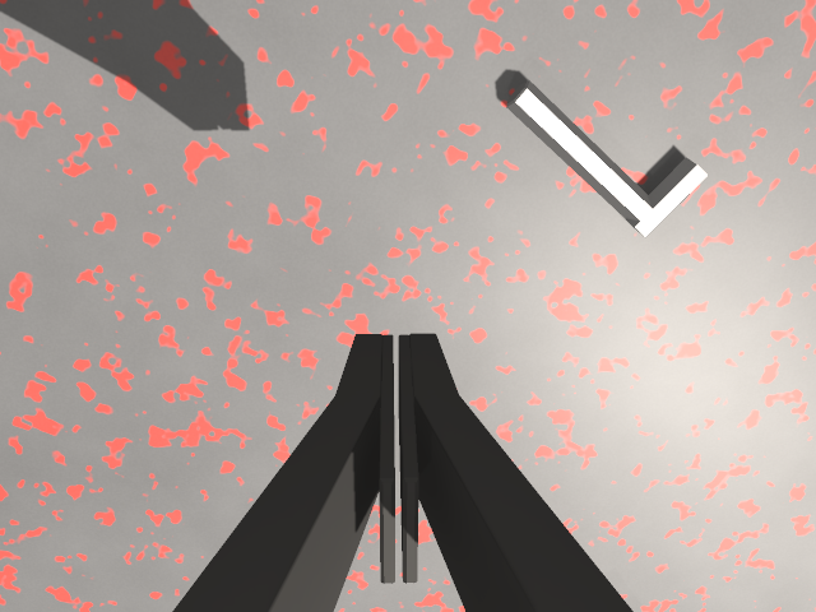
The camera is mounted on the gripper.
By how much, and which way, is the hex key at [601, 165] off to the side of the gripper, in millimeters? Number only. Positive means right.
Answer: 57
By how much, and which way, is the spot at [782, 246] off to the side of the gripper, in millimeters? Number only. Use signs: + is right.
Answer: 119
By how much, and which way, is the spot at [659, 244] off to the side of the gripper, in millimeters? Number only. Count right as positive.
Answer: 80
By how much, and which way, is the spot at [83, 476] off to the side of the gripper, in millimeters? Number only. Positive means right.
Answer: -106
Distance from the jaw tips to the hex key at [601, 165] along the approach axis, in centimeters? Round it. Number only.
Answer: 7
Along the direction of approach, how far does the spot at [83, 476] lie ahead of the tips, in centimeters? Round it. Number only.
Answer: 8
